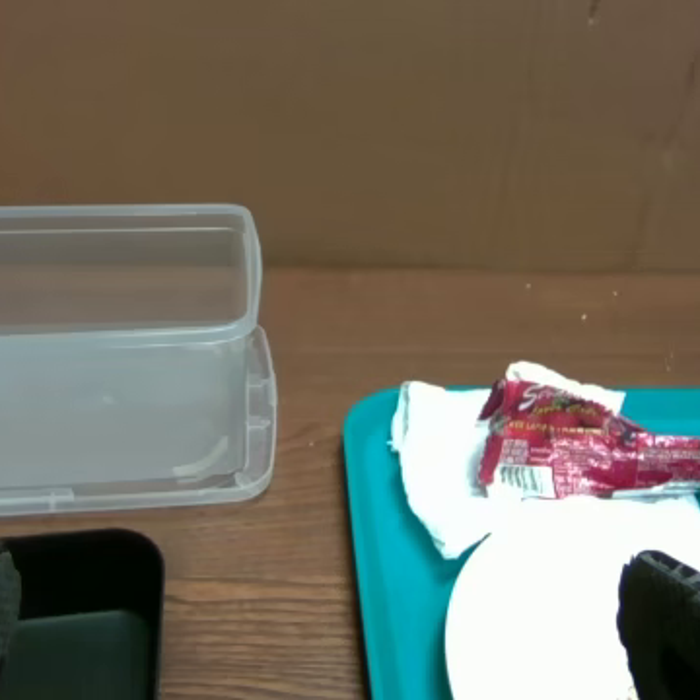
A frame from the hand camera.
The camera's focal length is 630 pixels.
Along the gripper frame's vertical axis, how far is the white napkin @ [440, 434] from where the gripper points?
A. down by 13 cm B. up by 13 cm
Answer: A. down by 13 cm
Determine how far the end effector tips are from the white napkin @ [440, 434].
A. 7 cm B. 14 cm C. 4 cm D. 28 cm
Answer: D. 28 cm
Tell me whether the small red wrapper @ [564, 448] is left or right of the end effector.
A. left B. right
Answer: B. right
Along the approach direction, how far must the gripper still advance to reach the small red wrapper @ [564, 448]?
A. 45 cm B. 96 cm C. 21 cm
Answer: C. 21 cm
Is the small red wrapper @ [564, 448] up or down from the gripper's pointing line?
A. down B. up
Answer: A. down
